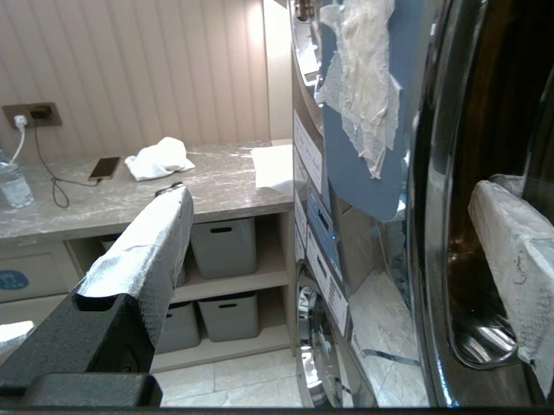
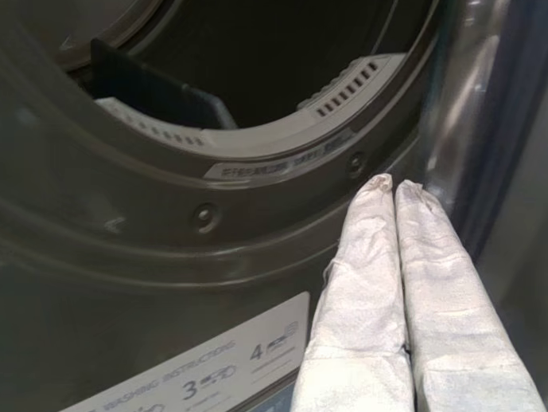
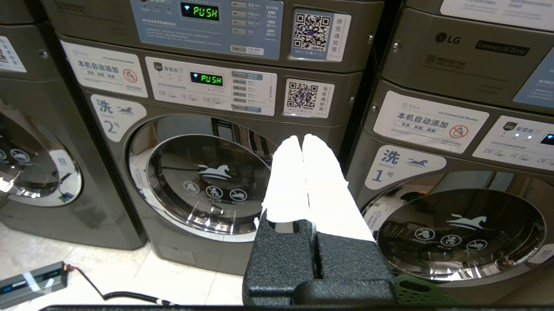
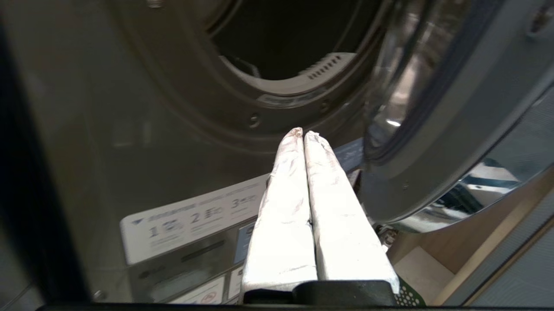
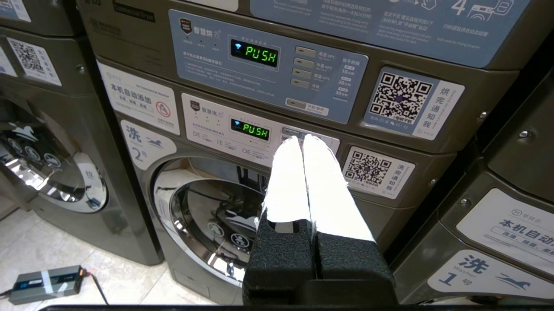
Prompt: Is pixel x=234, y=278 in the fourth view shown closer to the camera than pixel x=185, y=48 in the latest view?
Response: No

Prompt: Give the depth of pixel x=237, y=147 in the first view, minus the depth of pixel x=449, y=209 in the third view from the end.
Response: 2.8 feet

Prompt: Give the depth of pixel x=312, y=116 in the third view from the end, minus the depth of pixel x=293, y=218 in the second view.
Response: 0.6 feet

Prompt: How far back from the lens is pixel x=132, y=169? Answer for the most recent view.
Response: 2.7 feet

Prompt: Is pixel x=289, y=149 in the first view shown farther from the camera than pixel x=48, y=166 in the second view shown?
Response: Yes

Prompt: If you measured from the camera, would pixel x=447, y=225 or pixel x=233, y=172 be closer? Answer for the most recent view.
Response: Pixel x=447, y=225

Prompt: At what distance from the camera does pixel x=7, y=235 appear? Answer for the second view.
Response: 1.0 feet

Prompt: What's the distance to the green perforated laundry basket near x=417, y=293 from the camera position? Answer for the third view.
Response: 3.1 feet

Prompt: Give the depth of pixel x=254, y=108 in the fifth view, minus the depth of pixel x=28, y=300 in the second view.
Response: 0.4 feet

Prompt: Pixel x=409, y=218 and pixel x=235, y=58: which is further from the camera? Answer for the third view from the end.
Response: Pixel x=409, y=218

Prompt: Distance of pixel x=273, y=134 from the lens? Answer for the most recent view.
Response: 1.5 feet

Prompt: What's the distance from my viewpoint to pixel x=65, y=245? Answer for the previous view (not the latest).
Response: 1.1 feet

